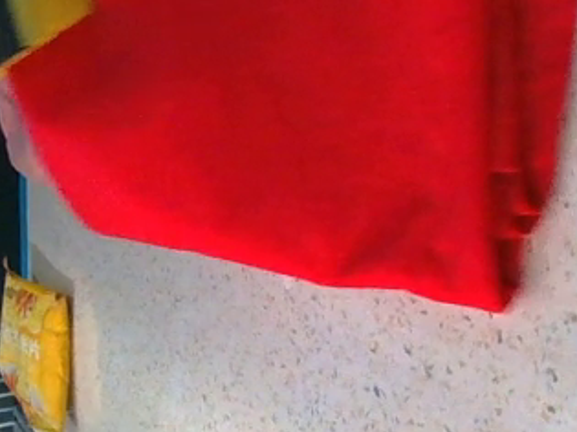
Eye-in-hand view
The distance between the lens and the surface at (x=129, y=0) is 31.3 cm.
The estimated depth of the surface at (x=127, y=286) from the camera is 49.9 cm.
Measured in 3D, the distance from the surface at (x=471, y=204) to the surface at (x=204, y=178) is 12.7 cm.
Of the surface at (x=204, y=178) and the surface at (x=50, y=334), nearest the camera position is the surface at (x=204, y=178).
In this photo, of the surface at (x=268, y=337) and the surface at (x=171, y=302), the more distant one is the surface at (x=171, y=302).
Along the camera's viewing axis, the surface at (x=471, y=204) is 22.0 cm out.
